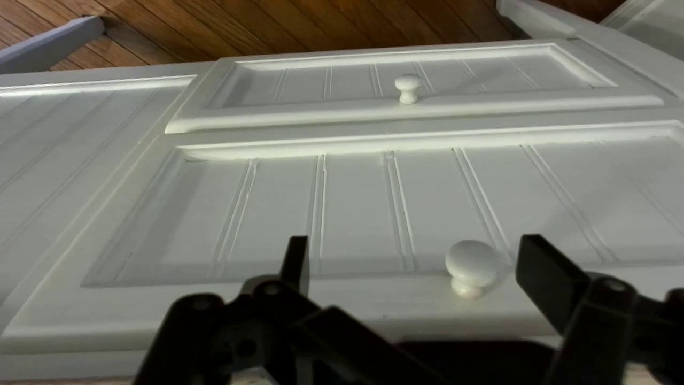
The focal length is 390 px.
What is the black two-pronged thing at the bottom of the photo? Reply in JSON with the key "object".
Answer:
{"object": "gripper"}
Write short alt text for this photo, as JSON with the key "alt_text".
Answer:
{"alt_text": "White furniture with grooved panels, seen up close beside brown wooden boards"}
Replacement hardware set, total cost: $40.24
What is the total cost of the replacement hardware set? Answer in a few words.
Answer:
$40.24
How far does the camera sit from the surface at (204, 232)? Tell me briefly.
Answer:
About 0.262 meters.
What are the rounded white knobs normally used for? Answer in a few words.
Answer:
Pulling something open or shut
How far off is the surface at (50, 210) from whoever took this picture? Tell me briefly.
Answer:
Around 0.309 meters.
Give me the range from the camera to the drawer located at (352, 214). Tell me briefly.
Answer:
The depth is 0.270 meters.
